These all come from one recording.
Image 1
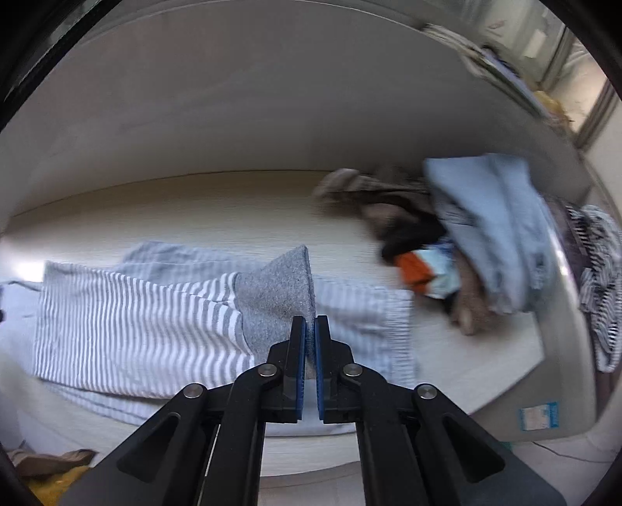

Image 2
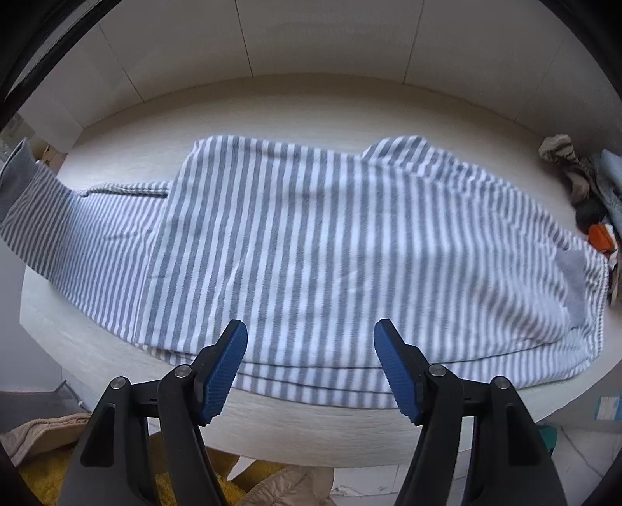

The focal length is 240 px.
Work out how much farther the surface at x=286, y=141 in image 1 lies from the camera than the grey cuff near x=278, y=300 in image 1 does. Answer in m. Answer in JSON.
{"answer_m": 0.161}
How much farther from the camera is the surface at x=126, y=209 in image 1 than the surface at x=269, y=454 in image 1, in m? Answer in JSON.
{"answer_m": 0.097}
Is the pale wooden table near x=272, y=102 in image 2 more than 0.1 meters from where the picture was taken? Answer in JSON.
{"answer": true}
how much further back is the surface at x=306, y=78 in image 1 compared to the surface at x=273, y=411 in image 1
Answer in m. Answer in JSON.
{"answer_m": 0.170}
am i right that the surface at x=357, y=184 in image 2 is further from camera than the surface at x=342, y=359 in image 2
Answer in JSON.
{"answer": true}
